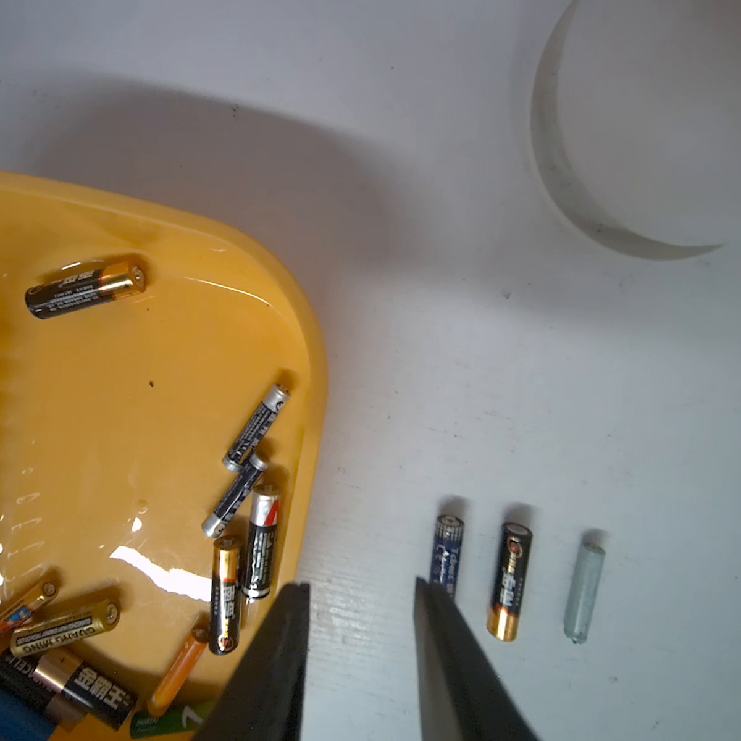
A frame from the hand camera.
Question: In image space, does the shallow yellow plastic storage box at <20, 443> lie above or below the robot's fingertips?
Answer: The shallow yellow plastic storage box at <20, 443> appears above the robot's fingertips in the image.

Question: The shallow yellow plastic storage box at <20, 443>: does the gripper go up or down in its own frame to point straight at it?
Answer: Move down.

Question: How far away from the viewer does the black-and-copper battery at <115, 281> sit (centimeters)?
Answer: About 18.2cm.

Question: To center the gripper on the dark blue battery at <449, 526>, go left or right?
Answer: Hmm, right.

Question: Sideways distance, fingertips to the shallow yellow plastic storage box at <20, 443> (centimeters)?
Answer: That's 16.2cm to the left.

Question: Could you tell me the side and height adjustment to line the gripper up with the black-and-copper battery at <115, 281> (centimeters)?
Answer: Shift 10.6cm to the left and 3.8cm up.

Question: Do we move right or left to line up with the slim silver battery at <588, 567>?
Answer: Right, judging by the image.

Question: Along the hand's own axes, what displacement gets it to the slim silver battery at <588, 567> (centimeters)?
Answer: The gripper should go 11.1cm to the right, 8.1cm down and 7.7cm forward.

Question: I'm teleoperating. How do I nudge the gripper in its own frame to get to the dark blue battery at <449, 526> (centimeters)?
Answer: The hand-frame displacement from the fingertips to the dark blue battery at <449, 526> is 4.3cm to the right, 6.0cm down and 8.1cm forward.

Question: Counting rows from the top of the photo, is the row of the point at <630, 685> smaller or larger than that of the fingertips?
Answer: The row number is larger for the point at <630, 685>.

